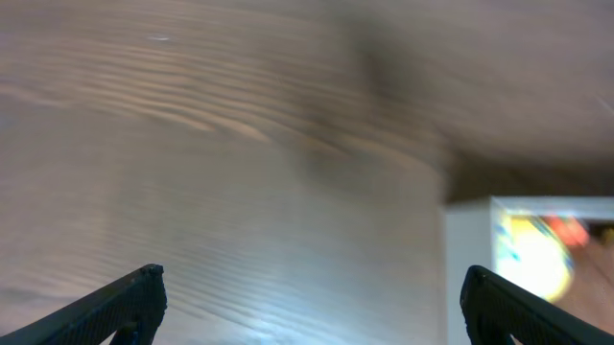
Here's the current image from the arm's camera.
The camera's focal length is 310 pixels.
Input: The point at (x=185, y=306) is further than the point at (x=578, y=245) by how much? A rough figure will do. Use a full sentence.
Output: The distance from the camera to the point at (x=185, y=306) exceeds that to the point at (x=578, y=245) by 0.05 metres.
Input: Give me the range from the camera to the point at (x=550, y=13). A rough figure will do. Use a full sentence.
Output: From the lens, the point at (x=550, y=13) is about 0.33 metres away.
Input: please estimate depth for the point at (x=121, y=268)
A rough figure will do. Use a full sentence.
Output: The distance from the camera to the point at (x=121, y=268) is 0.30 metres.
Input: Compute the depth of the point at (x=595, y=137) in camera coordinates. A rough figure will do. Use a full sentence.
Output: Looking through the camera, the point at (x=595, y=137) is about 0.31 metres away.
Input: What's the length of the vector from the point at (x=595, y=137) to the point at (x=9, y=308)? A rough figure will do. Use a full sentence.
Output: As the crow flies, the point at (x=595, y=137) to the point at (x=9, y=308) is 0.60 metres.
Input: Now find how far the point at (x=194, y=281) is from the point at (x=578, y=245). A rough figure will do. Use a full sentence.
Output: A straight line from the point at (x=578, y=245) to the point at (x=194, y=281) would be 0.33 metres long.
